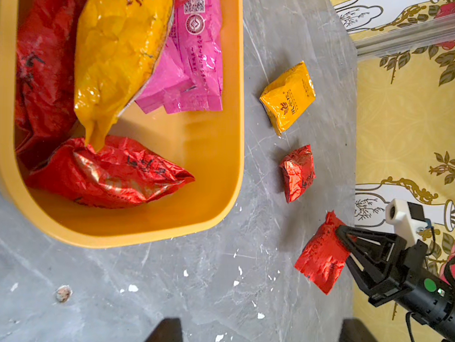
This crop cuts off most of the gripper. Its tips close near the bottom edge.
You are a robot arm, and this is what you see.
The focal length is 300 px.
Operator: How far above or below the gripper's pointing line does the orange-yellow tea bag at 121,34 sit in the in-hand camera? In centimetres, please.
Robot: 7.6 cm up.
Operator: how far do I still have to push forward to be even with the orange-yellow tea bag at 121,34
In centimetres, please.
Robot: 9.4 cm.
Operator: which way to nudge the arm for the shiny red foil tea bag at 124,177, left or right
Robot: Left.
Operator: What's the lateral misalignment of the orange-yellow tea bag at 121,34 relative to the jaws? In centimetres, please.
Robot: 6.5 cm left.
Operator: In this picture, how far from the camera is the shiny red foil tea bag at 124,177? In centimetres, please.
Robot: 18.5 cm.
